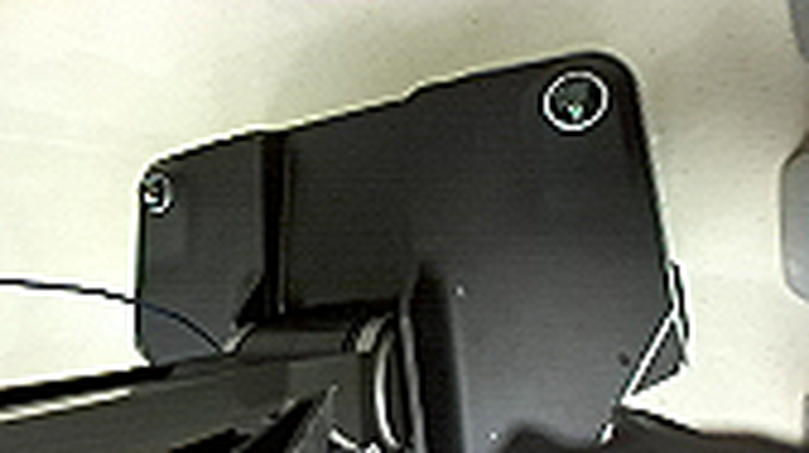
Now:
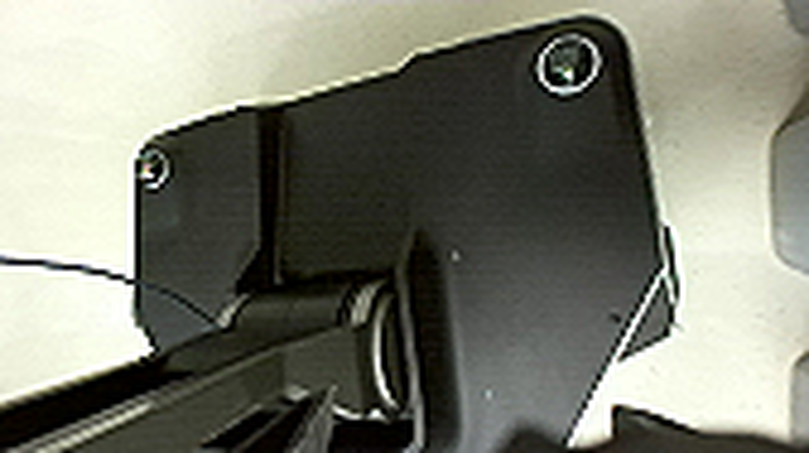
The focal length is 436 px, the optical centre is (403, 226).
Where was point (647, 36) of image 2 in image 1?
[653, 62]
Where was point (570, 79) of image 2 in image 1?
[577, 114]
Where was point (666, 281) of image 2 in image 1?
[676, 324]
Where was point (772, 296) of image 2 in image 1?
[782, 327]
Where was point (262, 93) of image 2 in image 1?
[267, 115]
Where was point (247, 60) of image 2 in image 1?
[253, 79]
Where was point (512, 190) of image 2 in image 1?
[519, 226]
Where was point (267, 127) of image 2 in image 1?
[271, 153]
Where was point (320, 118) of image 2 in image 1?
[325, 144]
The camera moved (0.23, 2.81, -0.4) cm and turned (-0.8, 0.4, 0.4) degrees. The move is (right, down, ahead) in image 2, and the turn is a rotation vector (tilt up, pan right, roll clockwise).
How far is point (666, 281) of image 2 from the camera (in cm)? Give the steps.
In image 1: (676, 324)
Lens distortion: small
Corrected for the turn = (676, 324) rotated by (0.8, -0.4, -0.4) degrees = (672, 315)
Shift in y = 315 - 281 = 34 px
Pixels from centre = 315 - 226 = 89 px
Depth = (focal length * move down - pixels from centre * move ahead) / shift = (436 * 2.81 - 89 * (-0.4)) / 34 = (1225.16 - (-35.6)) / 34 = 1260.76 / 34 = 37.1 cm
